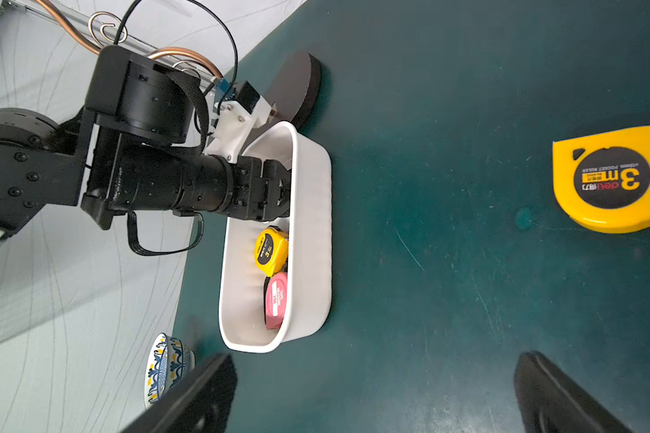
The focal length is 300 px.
Distance the end effector must still advance to draw level with the yellow tape measure at (271, 250)?
Answer: 0.274m from the fingertips.
how far left-right is the yellow tape measure at (271, 250) relative to the hand
Answer: Close to 0.129m left.
How far must I push the gripper forward so the fingertips line up with the pink tape measure at (277, 301)?
Answer: 0.225m or so.
If you want to line up with the pink tape measure at (277, 301), is it a left or a right move?
Answer: Left!
